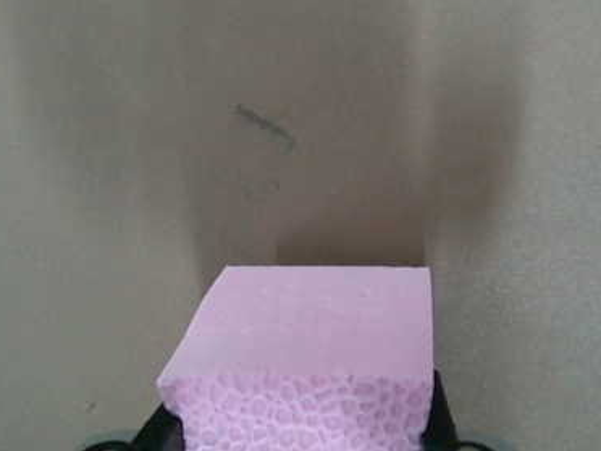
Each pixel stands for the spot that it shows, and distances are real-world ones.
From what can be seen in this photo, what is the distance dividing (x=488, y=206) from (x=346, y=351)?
7.0cm

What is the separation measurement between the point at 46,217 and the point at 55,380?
0.198 ft

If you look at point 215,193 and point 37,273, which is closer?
point 215,193

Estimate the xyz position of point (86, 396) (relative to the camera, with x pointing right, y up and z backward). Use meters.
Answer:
(-0.074, -0.060, -0.228)

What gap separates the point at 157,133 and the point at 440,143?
85mm

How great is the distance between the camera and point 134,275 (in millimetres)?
209

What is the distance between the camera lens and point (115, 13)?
0.601ft

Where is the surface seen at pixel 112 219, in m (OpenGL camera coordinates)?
(-0.060, 0.002, -0.204)

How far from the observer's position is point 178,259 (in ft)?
0.669

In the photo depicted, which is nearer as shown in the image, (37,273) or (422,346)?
(422,346)

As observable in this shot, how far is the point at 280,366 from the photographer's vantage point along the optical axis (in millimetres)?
131

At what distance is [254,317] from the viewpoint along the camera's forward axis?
0.152m

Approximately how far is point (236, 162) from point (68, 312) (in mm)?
81

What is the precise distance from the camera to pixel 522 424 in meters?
0.196

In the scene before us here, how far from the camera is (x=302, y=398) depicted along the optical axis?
0.423 feet

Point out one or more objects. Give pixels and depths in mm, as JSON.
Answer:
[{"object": "pink block", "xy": [314, 396], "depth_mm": 128}]

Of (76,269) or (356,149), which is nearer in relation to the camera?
(356,149)

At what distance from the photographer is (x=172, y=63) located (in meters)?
0.184
